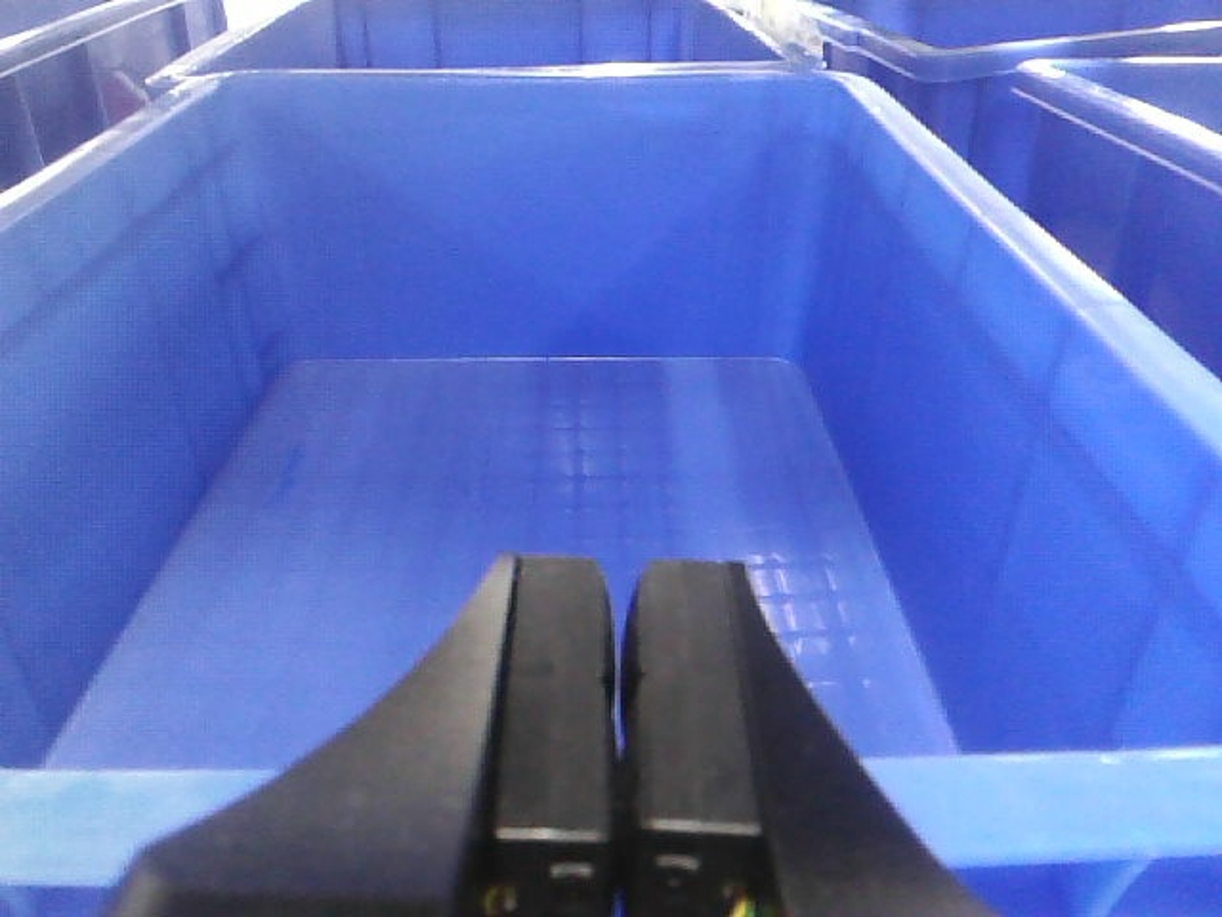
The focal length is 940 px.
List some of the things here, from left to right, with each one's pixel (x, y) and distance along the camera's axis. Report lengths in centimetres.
blue plastic bin: [63, 81], 69.0 cm
blue plastic bin: [287, 362], 52.5 cm
blue plastic bin: [1119, 161], 42.6 cm

